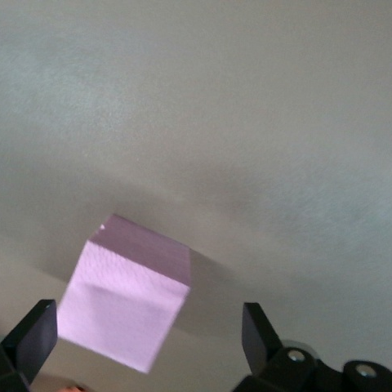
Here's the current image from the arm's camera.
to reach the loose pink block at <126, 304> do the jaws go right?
No.
